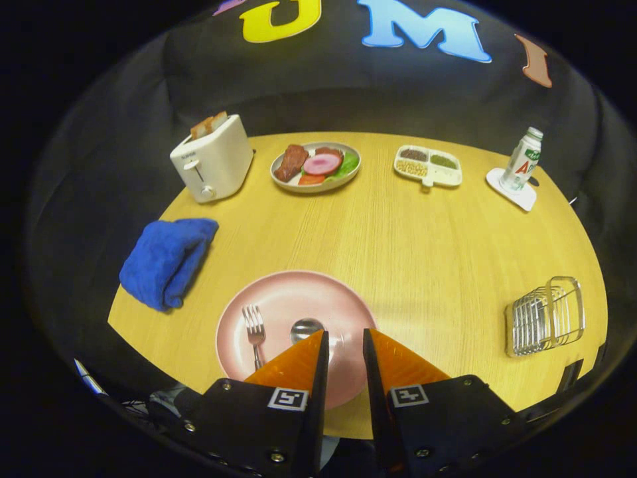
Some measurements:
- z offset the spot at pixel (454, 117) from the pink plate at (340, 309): 25 cm.
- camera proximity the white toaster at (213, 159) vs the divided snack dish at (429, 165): The white toaster.
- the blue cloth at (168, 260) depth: 25 cm.
